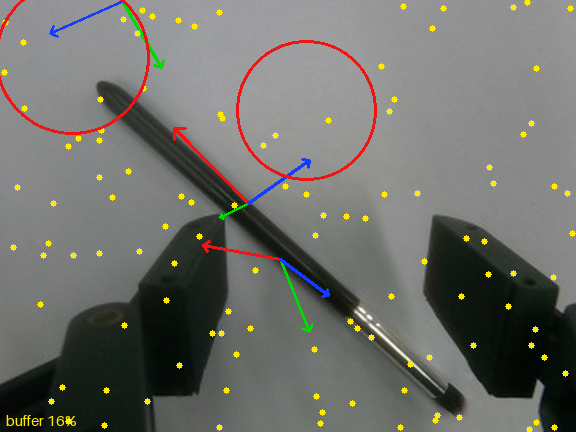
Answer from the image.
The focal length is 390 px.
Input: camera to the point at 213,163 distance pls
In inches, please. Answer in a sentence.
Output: Its depth is about 5.1 inches.
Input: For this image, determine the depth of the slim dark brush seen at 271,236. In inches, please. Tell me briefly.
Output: Depth: 4.9 inches.
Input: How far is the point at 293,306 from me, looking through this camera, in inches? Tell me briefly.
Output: 5.3 inches from the camera.
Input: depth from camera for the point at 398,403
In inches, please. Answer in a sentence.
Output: I'd say 5.5 inches.
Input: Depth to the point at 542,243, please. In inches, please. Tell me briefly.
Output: Depth: 5.5 inches.
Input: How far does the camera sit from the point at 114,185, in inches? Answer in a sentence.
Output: The point at 114,185 sits about 5.0 inches away.
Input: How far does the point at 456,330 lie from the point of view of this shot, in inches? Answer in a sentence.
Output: It's 3.4 inches away.
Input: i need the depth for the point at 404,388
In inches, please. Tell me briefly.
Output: Around 5.4 inches.
